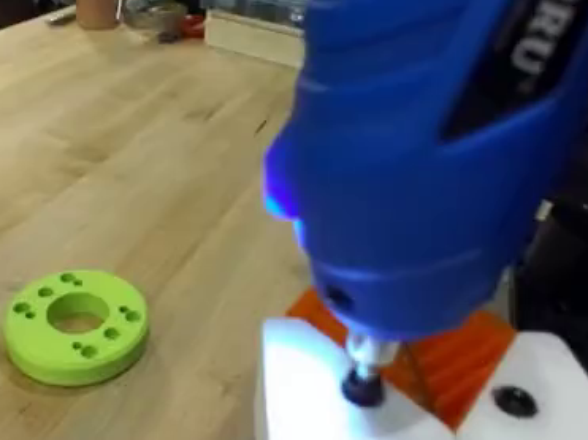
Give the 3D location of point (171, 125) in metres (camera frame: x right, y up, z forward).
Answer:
(-0.130, 0.100, 0.609)

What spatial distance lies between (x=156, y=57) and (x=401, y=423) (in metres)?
0.741

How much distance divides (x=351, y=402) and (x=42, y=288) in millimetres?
304

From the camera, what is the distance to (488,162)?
0.078 metres

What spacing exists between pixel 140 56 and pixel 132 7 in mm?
102

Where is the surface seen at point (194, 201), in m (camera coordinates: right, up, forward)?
(-0.087, 0.016, 0.498)

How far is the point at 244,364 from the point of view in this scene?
1.185 ft

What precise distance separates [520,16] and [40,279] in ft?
1.187

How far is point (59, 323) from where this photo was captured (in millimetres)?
353

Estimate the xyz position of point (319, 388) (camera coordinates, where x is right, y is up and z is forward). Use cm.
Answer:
(0.4, -3.0, 10.1)

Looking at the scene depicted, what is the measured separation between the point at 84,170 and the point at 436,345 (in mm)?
449

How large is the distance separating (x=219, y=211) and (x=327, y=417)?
0.406 m

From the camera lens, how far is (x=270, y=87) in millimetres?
738

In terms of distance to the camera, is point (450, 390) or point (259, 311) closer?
point (450, 390)

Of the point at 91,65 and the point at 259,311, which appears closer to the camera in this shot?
the point at 259,311

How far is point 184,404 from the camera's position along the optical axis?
0.328 m

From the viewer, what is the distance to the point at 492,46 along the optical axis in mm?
71

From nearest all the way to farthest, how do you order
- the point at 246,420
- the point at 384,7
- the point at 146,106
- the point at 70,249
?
the point at 384,7 < the point at 246,420 < the point at 70,249 < the point at 146,106

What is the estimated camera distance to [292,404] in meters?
0.098

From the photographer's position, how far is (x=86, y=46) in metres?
0.751

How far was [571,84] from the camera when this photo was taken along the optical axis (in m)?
0.077

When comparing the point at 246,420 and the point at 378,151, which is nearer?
the point at 378,151

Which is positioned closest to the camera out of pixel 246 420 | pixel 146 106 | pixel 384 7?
pixel 384 7
